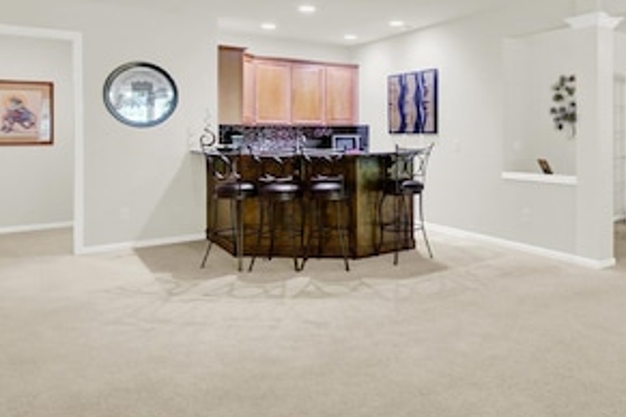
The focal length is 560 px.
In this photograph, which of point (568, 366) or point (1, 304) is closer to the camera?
point (568, 366)

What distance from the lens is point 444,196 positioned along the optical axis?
6.68 m

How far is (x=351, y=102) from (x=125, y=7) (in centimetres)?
323

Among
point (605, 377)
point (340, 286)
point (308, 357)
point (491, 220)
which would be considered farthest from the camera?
point (491, 220)

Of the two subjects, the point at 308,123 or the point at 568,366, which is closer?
the point at 568,366

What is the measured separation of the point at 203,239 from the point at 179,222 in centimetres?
32

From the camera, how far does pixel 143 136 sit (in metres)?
6.61

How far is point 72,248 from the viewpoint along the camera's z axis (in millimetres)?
6859

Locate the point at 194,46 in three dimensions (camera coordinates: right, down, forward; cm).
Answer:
(-126, -187, 670)

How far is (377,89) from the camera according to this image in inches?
307

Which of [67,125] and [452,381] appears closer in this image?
[452,381]

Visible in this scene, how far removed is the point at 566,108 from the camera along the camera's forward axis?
19.9ft

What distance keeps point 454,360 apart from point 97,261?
13.4ft

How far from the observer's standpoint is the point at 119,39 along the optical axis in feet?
20.8

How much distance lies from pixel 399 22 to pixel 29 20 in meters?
3.67

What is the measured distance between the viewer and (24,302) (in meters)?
4.85

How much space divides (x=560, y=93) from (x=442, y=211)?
2012 millimetres

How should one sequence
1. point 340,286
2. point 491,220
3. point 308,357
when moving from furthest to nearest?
point 491,220 → point 340,286 → point 308,357

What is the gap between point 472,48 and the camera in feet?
19.6

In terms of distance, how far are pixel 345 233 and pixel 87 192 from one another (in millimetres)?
2708

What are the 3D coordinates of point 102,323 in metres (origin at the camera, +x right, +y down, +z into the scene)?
(-1.27, 0.69, 4.20)

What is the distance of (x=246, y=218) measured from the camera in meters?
6.04

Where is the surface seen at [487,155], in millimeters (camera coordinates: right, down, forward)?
(1929, -576, 5939)
